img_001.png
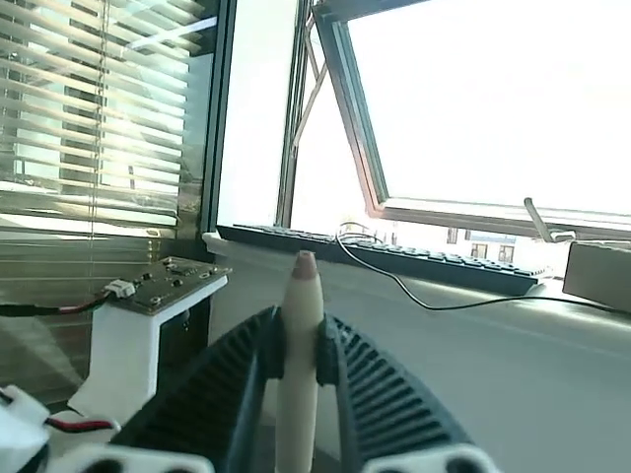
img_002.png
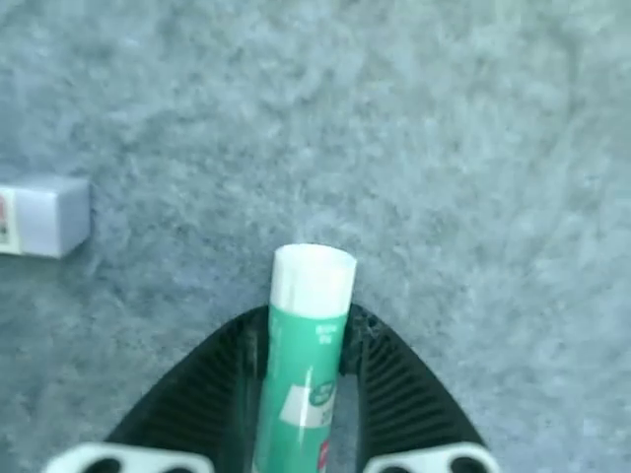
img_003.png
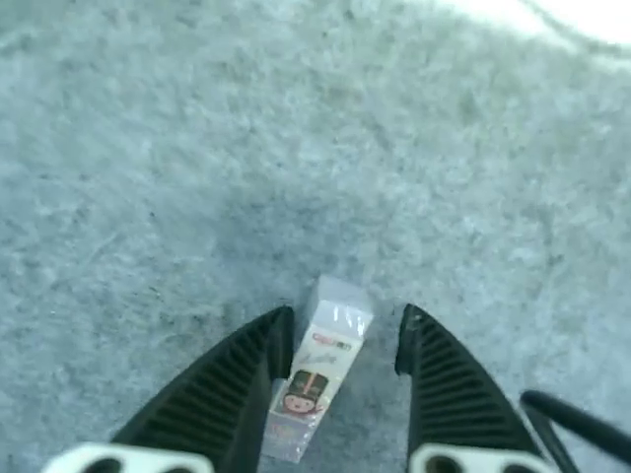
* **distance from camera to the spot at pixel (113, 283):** 0.134 metres
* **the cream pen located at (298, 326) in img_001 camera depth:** 0.123 metres
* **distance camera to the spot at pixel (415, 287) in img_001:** 0.466 metres
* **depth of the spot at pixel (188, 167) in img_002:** 0.109 metres
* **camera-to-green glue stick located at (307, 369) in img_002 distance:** 0.107 metres
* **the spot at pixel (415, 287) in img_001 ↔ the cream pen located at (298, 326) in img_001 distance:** 0.358 metres
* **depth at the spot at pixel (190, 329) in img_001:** 0.781 metres
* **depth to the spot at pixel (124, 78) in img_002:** 0.103 metres
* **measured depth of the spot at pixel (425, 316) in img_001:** 0.501 metres
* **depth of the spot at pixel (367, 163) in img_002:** 0.108 metres
